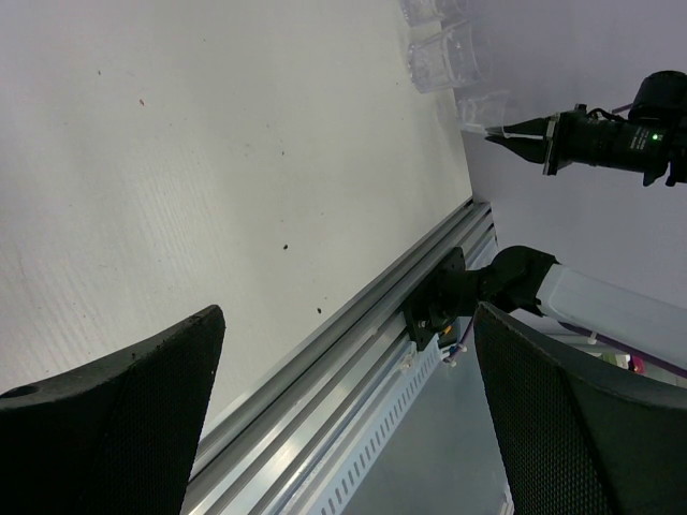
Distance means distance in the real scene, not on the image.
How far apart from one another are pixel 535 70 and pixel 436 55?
236 millimetres

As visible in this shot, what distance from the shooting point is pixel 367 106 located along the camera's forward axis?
469 millimetres

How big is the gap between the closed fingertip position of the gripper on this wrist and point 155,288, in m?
0.159

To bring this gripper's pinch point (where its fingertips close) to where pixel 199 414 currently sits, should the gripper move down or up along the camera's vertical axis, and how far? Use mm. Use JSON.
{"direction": "down", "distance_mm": 27}

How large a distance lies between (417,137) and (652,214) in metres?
0.427

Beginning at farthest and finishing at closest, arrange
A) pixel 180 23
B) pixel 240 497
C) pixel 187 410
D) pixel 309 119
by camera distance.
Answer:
pixel 309 119 > pixel 240 497 > pixel 180 23 > pixel 187 410

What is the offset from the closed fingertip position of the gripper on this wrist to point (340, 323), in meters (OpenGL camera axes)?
(-0.007, -0.045, -0.268)

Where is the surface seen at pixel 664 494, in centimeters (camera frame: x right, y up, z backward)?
(4.6, -3.5, -6.1)

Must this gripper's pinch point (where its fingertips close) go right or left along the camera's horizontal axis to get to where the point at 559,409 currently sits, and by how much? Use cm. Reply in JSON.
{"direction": "right", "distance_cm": 4.5}

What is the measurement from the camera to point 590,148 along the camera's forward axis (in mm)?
492

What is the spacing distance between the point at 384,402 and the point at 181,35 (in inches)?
15.38

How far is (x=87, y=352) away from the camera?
22.3 centimetres

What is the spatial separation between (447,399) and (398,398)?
0.143m

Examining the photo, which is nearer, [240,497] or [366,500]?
[240,497]

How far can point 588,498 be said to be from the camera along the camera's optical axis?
0.253ft

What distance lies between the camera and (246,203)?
12.56 inches

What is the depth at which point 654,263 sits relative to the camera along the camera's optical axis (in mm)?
707

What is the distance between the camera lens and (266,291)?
331 millimetres

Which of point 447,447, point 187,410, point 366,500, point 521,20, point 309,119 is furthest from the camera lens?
point 521,20

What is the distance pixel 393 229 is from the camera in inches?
19.77

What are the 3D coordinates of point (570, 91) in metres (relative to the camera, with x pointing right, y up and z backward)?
(0.355, 0.270, -0.669)

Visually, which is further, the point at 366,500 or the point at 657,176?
the point at 657,176

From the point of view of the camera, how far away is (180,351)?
111 mm

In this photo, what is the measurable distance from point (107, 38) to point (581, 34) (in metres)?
0.665

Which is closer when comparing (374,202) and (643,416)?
(643,416)

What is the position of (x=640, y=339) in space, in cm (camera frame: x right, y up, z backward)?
(29.3, -8.1, -41.9)

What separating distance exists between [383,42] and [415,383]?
421 mm
